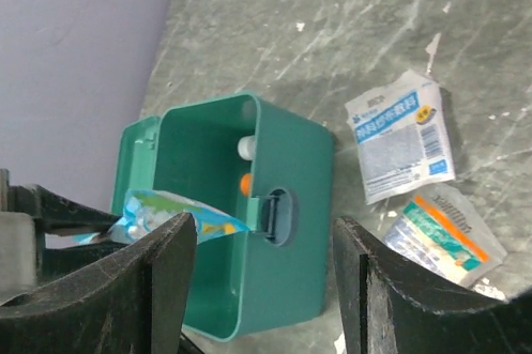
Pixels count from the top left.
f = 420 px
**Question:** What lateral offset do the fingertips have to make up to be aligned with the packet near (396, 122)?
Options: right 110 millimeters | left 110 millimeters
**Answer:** right 110 millimeters

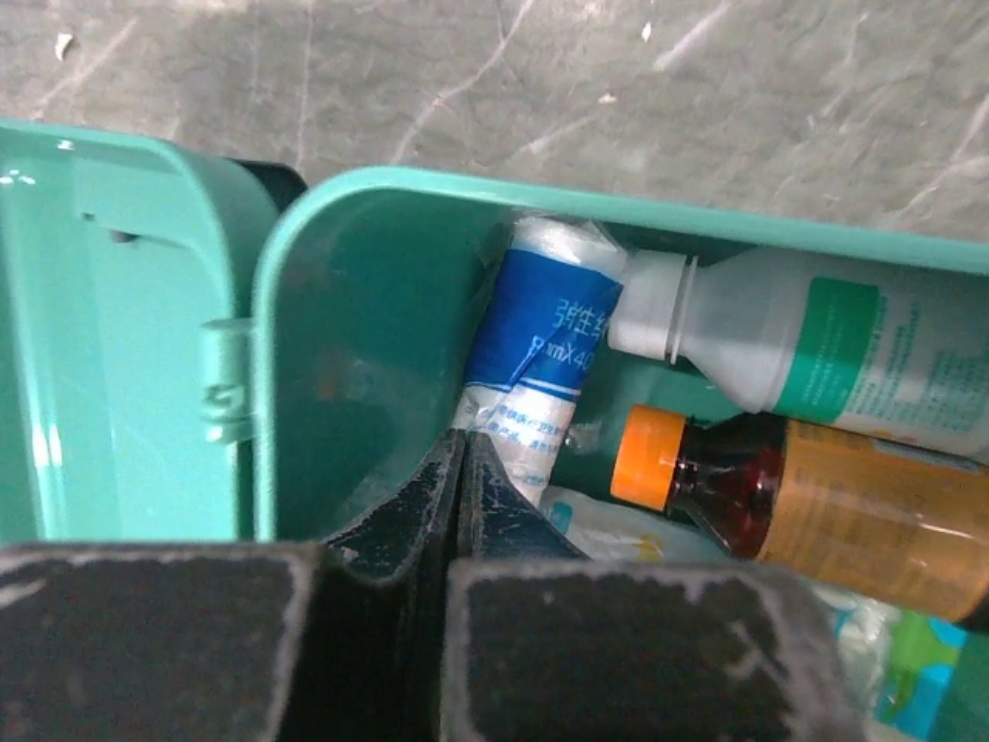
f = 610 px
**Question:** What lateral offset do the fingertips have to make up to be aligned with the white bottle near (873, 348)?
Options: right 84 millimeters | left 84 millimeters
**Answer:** right 84 millimeters

